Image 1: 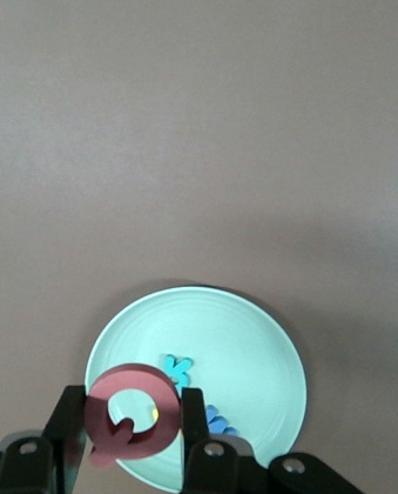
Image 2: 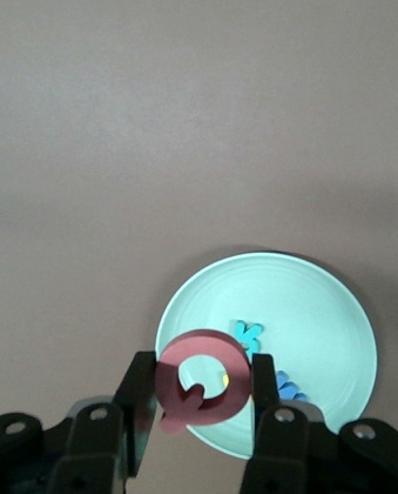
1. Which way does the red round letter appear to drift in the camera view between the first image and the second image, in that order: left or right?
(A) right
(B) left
(A)
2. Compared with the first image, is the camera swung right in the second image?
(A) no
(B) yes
(A)
